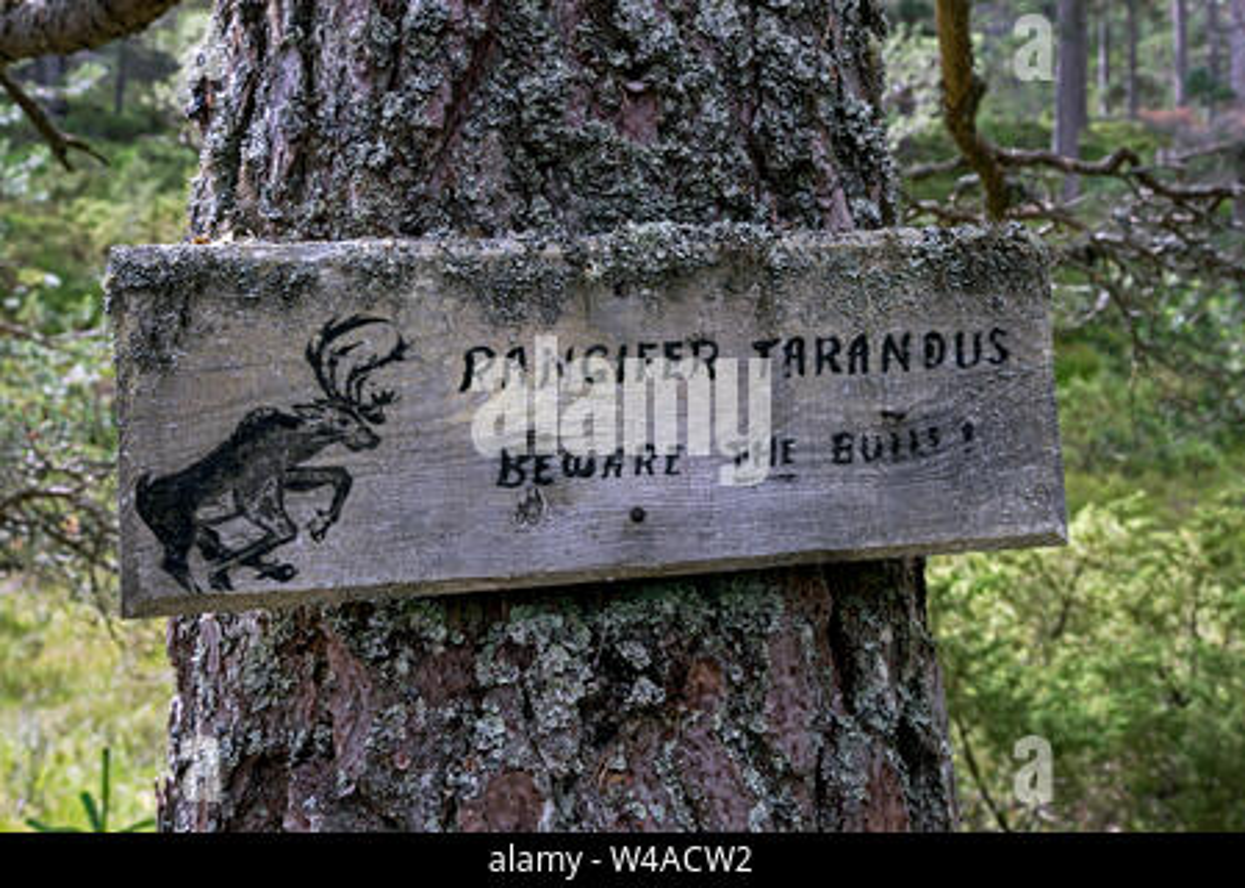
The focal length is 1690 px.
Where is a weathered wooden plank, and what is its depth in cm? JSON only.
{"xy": [467, 517], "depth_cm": 105.7}
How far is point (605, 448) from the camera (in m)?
1.070
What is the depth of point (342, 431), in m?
1.052
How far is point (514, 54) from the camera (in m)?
1.104
